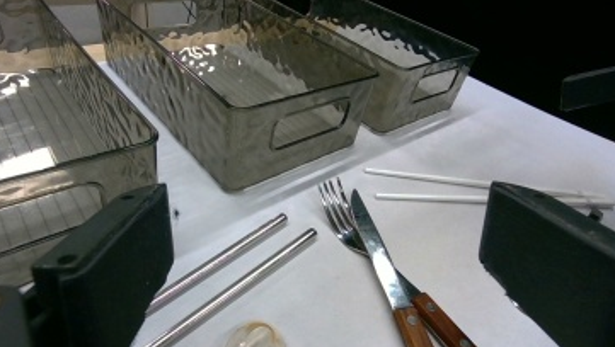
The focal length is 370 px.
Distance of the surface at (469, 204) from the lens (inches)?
13.1in
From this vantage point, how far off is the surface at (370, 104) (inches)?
15.2in
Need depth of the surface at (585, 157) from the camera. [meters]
0.442m
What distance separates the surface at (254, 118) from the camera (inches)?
9.8in
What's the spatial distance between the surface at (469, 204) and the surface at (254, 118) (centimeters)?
20.9cm
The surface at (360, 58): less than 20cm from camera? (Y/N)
N
